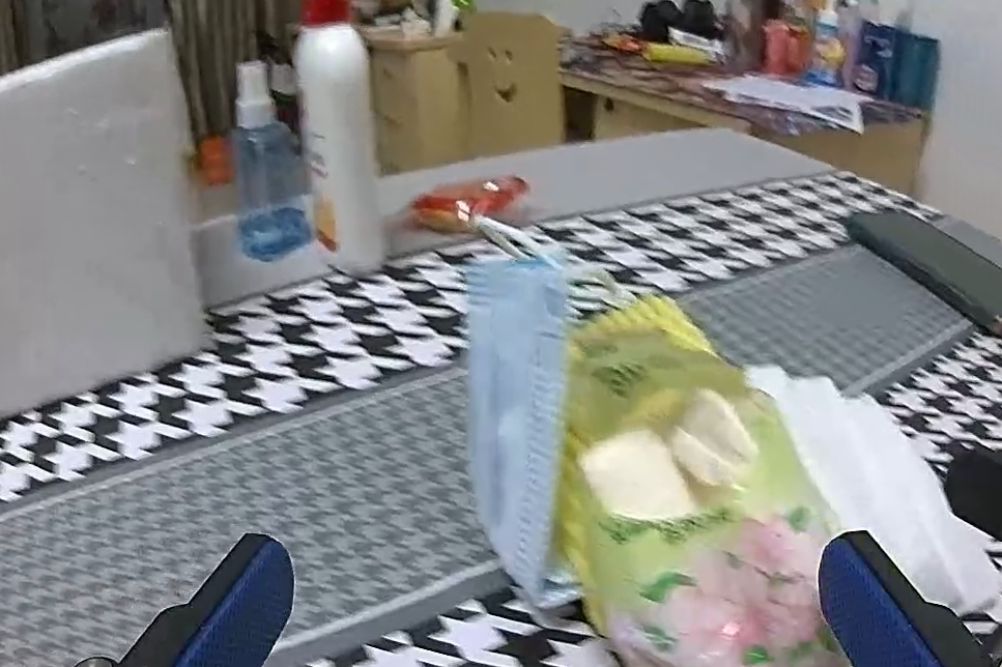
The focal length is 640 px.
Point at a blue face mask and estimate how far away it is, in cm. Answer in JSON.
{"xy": [512, 417], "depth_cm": 17.9}
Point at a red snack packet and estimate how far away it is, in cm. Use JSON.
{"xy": [471, 199], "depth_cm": 40.9}
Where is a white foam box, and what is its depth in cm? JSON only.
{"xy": [20, 241], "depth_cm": 21.2}
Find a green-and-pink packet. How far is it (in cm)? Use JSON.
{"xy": [693, 562], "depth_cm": 13.1}
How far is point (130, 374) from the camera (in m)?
0.275
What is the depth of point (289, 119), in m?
2.800
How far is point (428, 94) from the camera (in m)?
1.730
